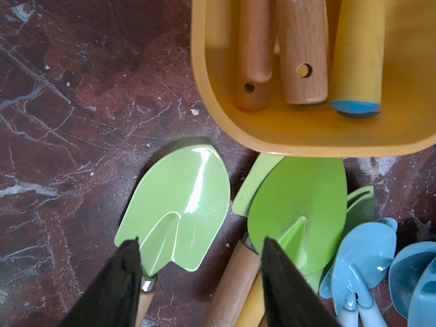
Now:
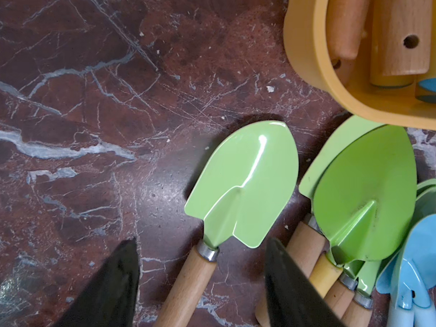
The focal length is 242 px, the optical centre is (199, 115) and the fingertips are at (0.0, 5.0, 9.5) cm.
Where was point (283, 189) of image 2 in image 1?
[218, 209]
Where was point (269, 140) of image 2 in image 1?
[197, 164]
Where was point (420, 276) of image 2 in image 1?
[360, 278]
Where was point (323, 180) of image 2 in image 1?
[256, 199]
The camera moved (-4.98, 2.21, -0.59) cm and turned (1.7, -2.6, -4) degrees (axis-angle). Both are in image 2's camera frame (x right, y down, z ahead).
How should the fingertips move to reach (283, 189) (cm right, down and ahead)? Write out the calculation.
Same point in image 1: (218, 209)
Lens distortion: small
With the camera's turn undone = (218, 209) rotated by (-1.7, 2.6, 4) degrees = (222, 219)
Disparity in x = 222 − 283 = -61 px
Pixels from centre = 222 − 199 = 23 px
Depth = (focal length × move right − pixels from centre × move ahead) / disparity = (242 × (-4.98) − 23 × (-0.59)) / (-61) = (-1205.16 − (-13.57)) / (-61) = -1191.59 / (-61) = 19.5 cm
Right of the camera ≈ 6.8 cm
Down from the camera ≈ 5.6 cm
From the fingertips = (right, down, depth) − fingertips = (6.8, 5.6, 19.5) − (0.0, 5.0, 9.5) = (6.8, 0.6, 10.0) cm
Between the fingers? no
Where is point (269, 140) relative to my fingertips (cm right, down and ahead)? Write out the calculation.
Same point in image 1: (197, 164)
Lens distortion: small
With the camera's turn undone = (197, 164) rotated by (-1.7, 2.6, 4) degrees = (204, 172)
Disparity in x = 204 − 269 = -65 px
Pixels from centre = 204 − 199 = 5 px
Depth = (focal length × move right − pixels from centre × move ahead) / disparity = (242 × (-4.98) − 5 × (-0.59)) / (-65) = (-1205.16 − (-2.95)) / (-65) = -1202.21 / (-65) = 18.5 cm
Right of the camera = (x − centre x) × depth / focal length = (269 − 199) × 18.5 / 242 = 5.4 cm
Down from the camera = (y − centre y) × depth / focal length = (140 − 115) × 18.5 / 242 = 1.9 cm
From the fingertips = (right, down, depth) − fingertips = (5.4, 1.9, 18.5) − (0.0, 5.0, 9.5) = (5.4, -3.1, 9.0) cm
Between the fingers? no
